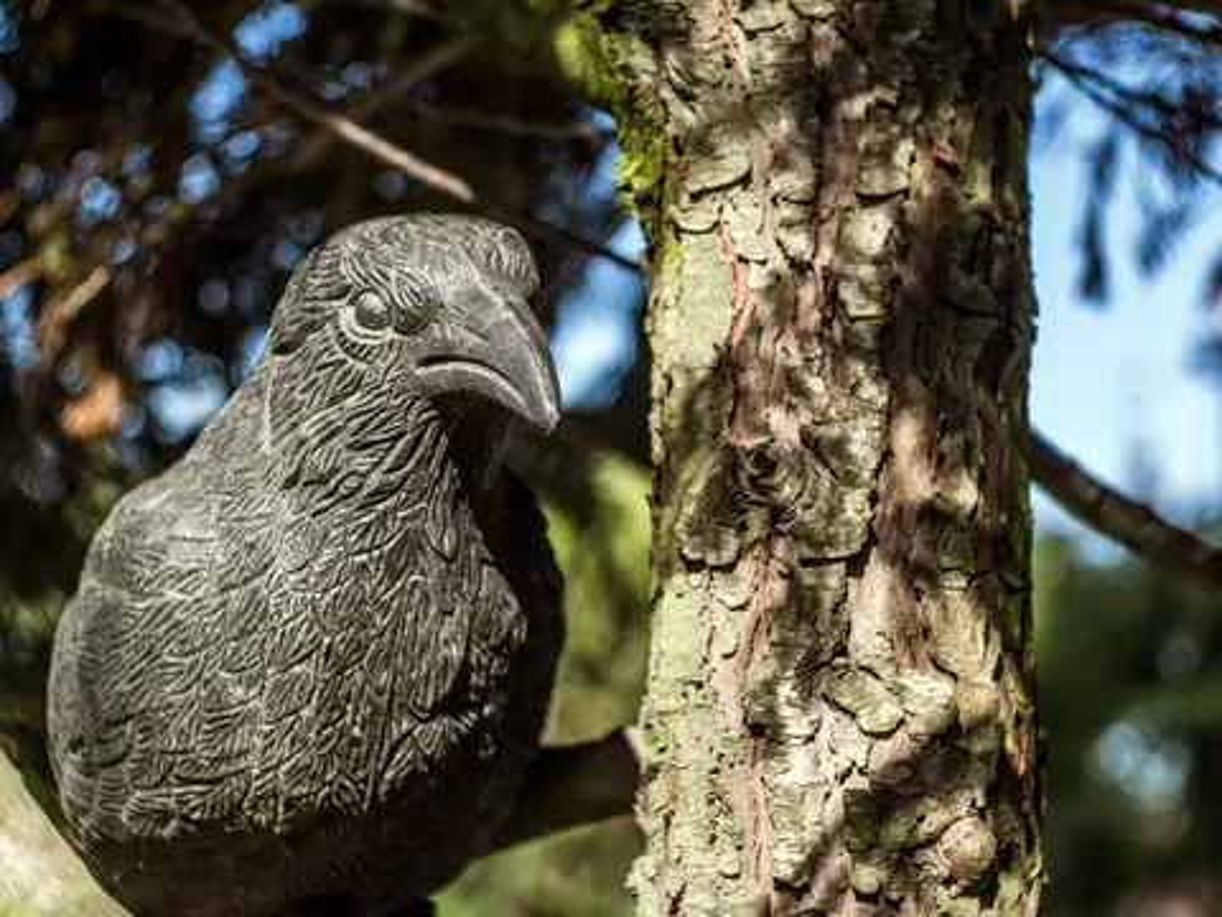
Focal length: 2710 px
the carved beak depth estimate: 1.23 m
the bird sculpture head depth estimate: 1.26 m
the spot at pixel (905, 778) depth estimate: 1.27 m
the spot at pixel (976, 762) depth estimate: 1.28 m
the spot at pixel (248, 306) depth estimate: 1.85 m
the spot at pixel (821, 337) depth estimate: 1.32 m
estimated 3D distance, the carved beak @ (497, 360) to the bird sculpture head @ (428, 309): 0.05 m
